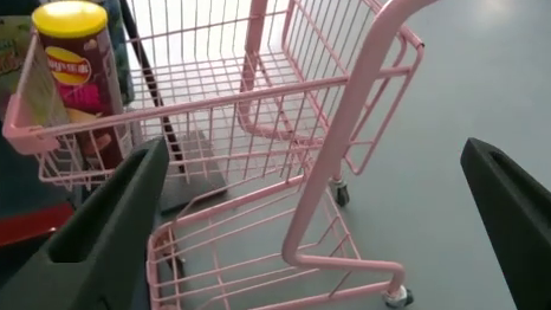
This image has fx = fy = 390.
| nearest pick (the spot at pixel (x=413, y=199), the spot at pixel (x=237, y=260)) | spot at pixel (x=237, y=260) |
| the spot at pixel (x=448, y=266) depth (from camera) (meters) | 1.11 |
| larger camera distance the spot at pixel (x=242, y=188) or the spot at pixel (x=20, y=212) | spot at pixel (x=242, y=188) |
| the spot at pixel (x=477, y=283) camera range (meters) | 1.08 |
